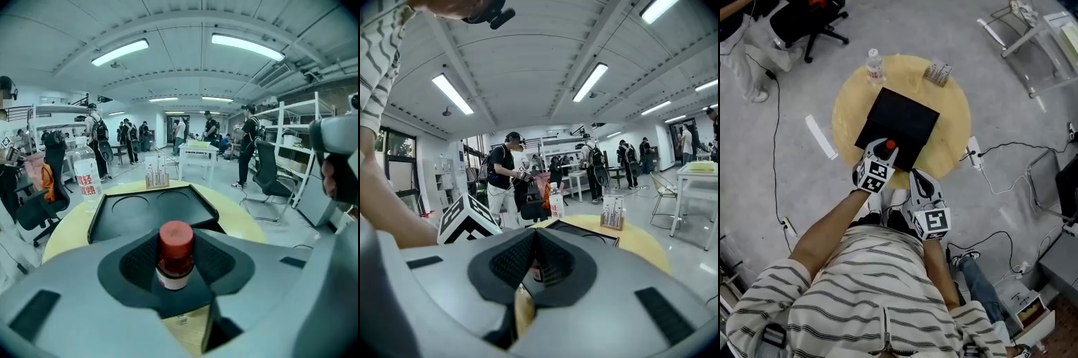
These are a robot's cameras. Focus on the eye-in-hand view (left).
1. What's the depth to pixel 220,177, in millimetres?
2572 millimetres
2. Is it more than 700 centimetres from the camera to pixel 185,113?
no
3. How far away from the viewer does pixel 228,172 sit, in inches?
114 inches
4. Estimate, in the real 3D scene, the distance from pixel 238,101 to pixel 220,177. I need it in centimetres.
395 centimetres
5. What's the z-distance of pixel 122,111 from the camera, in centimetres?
436 centimetres
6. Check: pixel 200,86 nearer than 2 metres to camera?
no
